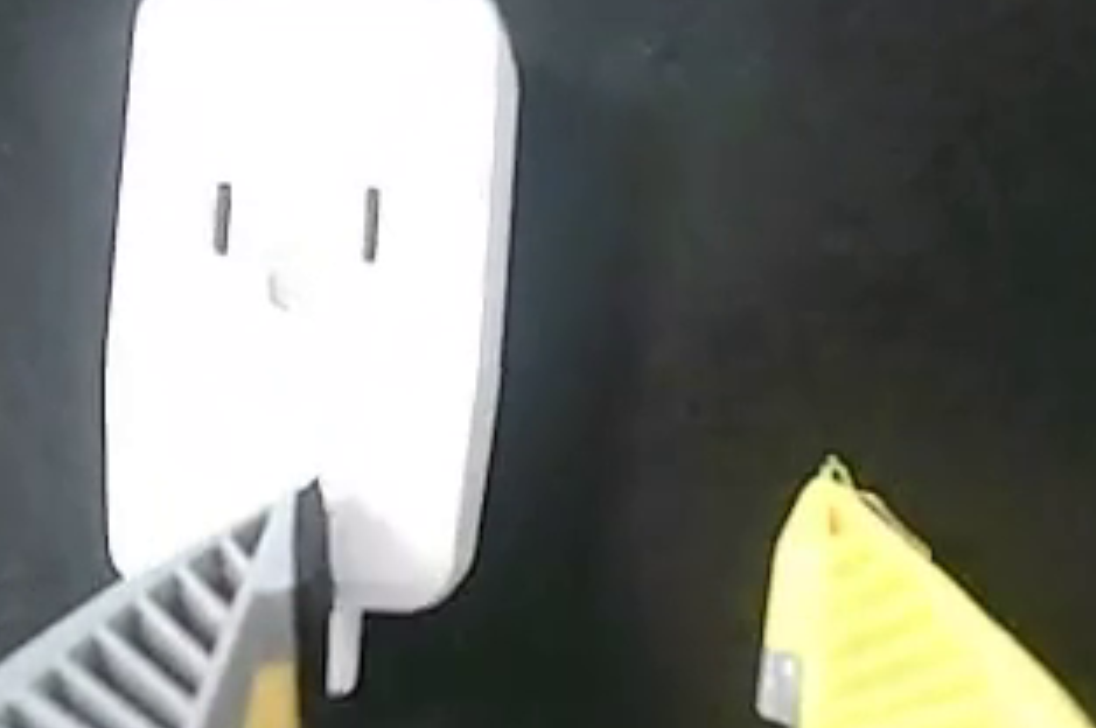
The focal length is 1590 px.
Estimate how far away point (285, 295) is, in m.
0.135
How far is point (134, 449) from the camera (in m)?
0.133
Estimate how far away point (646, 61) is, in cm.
15.3
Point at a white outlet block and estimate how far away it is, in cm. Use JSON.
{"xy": [313, 197], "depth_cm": 13.6}
